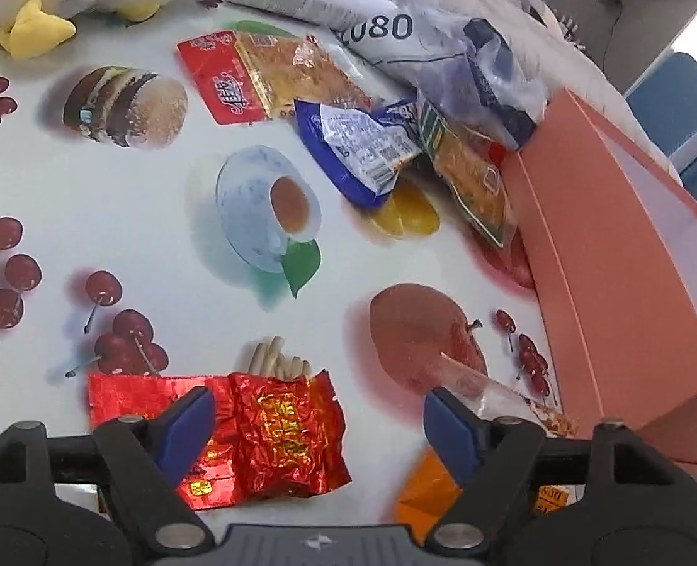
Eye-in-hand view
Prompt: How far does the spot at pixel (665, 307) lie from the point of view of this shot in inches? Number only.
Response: 9.6

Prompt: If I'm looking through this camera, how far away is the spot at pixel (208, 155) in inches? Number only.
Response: 11.2

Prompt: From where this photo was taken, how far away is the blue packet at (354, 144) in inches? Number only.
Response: 13.4

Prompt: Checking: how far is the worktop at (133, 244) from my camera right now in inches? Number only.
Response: 8.6

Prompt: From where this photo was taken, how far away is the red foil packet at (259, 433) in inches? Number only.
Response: 6.7

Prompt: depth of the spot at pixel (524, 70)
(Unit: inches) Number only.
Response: 27.4

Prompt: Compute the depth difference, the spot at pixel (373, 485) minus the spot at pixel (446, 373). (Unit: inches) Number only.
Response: -2.5

